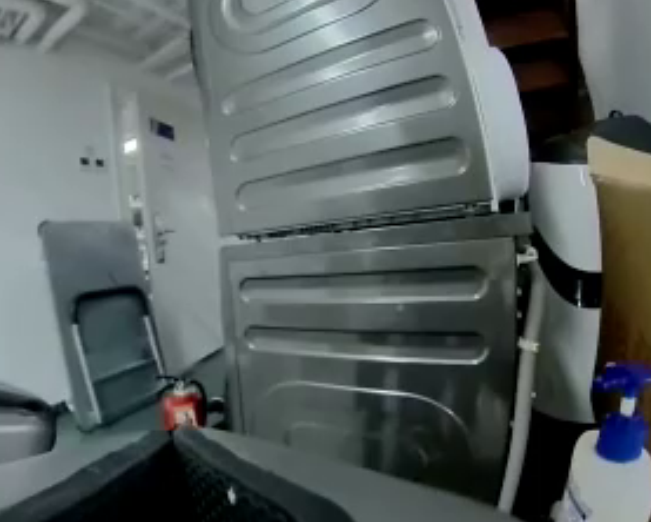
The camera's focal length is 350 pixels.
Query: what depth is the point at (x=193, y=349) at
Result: 2.36 meters
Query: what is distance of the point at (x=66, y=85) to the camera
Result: 1.58 meters
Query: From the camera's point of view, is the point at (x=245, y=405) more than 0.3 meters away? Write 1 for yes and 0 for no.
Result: 1
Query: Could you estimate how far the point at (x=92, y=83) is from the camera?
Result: 1.76 meters
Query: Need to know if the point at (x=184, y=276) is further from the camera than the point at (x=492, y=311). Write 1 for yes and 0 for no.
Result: 1
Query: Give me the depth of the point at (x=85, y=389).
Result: 1.36 meters
